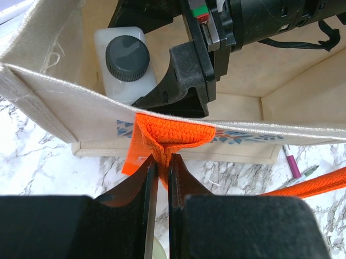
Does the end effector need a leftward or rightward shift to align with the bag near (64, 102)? left
